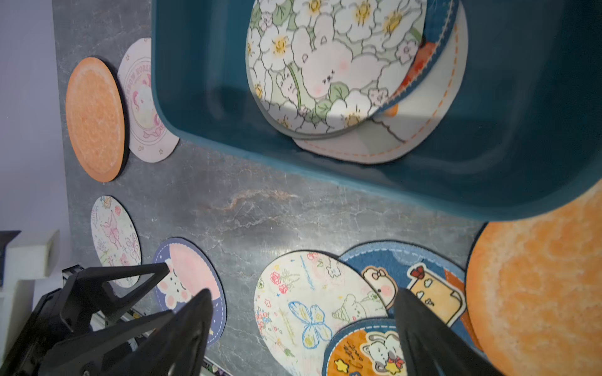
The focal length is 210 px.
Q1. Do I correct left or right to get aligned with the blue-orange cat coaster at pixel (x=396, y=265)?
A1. Right.

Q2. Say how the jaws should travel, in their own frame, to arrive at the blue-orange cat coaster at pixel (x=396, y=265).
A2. Right 9.5 centimetres, then down 7.6 centimetres, then forward 9.6 centimetres.

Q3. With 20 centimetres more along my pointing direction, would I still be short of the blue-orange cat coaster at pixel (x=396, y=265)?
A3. No.

